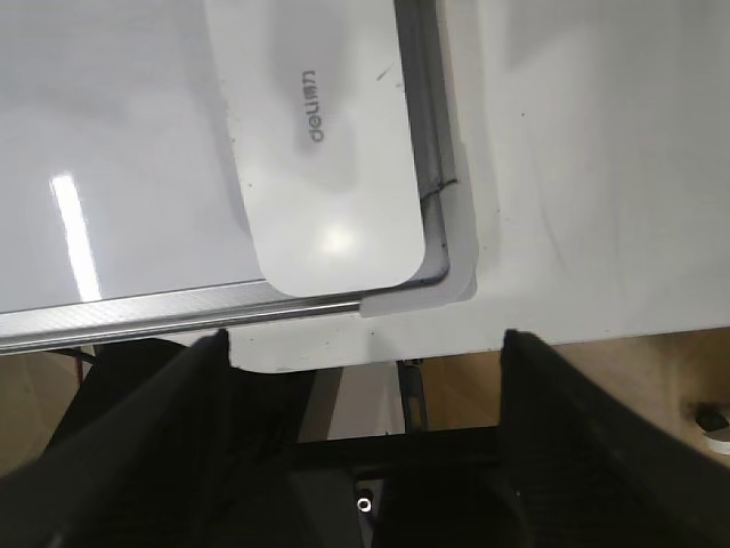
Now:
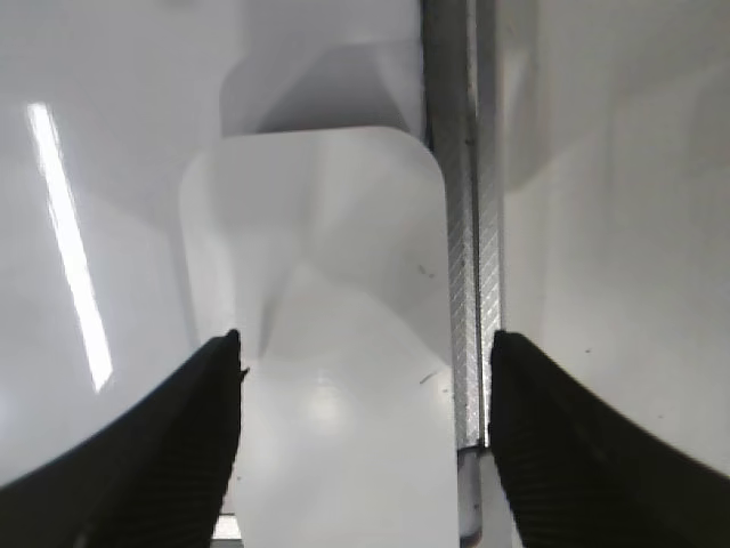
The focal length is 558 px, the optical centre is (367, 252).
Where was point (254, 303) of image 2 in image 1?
[252, 25]
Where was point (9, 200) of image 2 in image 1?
[70, 15]
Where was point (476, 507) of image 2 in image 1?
[443, 246]
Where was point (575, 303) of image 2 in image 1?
[506, 69]
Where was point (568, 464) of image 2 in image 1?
on the gripper
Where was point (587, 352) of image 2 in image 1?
[522, 113]
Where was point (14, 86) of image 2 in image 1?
out of view
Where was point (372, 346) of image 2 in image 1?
[340, 52]
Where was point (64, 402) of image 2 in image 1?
[109, 192]
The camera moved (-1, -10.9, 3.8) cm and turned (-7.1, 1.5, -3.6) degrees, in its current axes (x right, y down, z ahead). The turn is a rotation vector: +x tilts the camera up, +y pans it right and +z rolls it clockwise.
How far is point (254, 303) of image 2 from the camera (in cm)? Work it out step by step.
Match in image 1: (252, 25)
Lens distortion: small
With the camera's turn undone = (252, 25) rotated by (7.1, -1.5, 3.6) degrees = (247, -70)
Disparity in y = -70 − 303 = -373 px
Pixels from centre = -70 − 252 = -322 px
Depth = (focal length × move down − pixels from centre × move ahead) ÷ disparity = (558 × (-10.9) − (-322) × 3.8) ÷ (-373) = (-6082.2 − (-1223.6)) ÷ (-373) = -4858.6 ÷ (-373) = 13.0 cm
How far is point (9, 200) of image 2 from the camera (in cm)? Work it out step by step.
Match in image 1: (70, 15)
Lens distortion: small
With the camera's turn undone = (70, 15) rotated by (7.1, -1.5, 3.6) degrees = (49, -97)
Disparity in y = -97 − 200 = -297 px
Pixels from centre = -97 − 252 = -349 px
Depth = (focal length × move down − pixels from centre × move ahead) ÷ disparity = (558 × (-10.9) − (-349) × 3.8) ÷ (-297) = (-6082.2 − (-1326.2)) ÷ (-297) = -4756 ÷ (-297) = 16.0 cm
